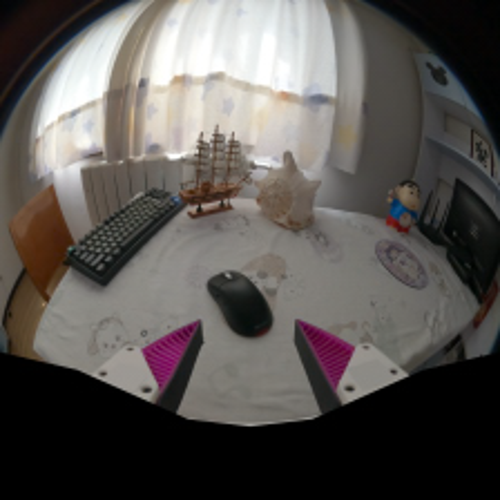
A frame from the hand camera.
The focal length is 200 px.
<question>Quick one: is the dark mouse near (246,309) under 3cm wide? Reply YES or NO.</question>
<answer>NO</answer>
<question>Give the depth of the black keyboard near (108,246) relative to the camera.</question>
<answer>~30.3cm</answer>
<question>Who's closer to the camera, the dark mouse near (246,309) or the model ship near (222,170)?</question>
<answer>the dark mouse</answer>
